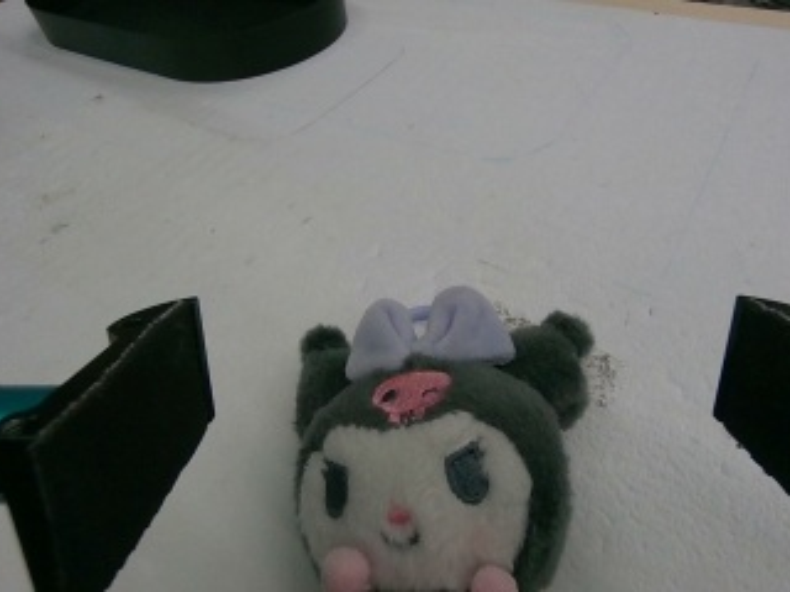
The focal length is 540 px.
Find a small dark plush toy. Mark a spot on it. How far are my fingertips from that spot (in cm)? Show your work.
Where the fingertips would meet: pixel (446, 326), depth: about 11.2 cm
Small dark plush toy: pixel (435, 413), depth: about 11.3 cm
Ahead = object depth - fingertip depth = 11.3 - 11.2 = 0.1 cm
Right of the fingertips: about -0.2 cm
Down from the fingertips: about 1.8 cm
Straight-line distance = sqrt(ahead^2 + right^2 + down^2) = sqrt(0.1^2 + (-0.2)^2 + 1.8^2) = 1.8 cm
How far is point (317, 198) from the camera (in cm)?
25.8
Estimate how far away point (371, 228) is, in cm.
23.9
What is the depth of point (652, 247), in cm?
21.3
